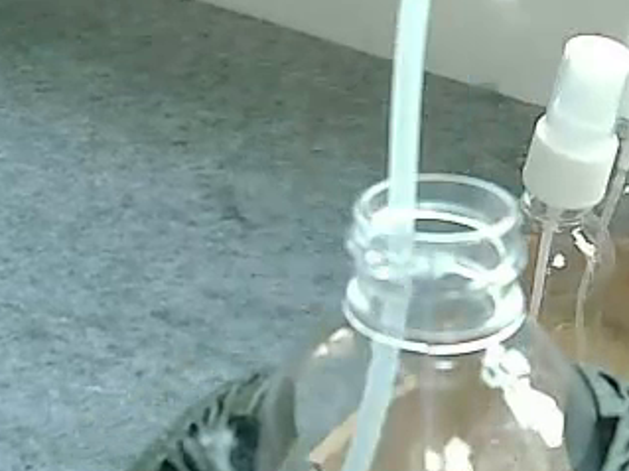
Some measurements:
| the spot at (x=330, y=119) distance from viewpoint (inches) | 19.5 |
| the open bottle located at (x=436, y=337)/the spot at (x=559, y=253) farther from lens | spot at (x=559, y=253) |
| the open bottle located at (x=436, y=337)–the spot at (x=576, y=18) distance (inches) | 16.4 |
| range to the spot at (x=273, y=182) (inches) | 17.4 |
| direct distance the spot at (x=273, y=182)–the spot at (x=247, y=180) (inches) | 0.5 |
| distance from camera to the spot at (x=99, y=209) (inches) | 16.7 |
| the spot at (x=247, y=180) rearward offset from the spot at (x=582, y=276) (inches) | 7.2 |
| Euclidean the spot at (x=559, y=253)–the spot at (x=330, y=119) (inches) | 10.4 |
